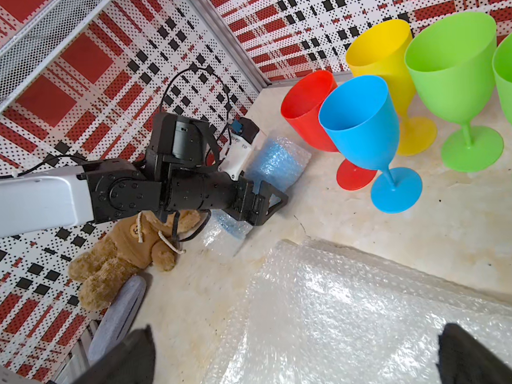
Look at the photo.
Viewing this photo on a small screen that starts at the top and scrolls down, which of the blue goblet located at (374, 126) or the bright green plastic stemmed goblet located at (450, 51) comes into view first? Format: JSON
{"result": "the bright green plastic stemmed goblet"}
In the camera view, which side of the bright green plastic stemmed goblet located at (450, 51), left or right, faces away from the gripper? Format: JSON
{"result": "right"}
Scanning the photo from its right edge to its left, does the centre come after or before the blue goblet located at (374, 126)? Format: JSON
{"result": "after"}
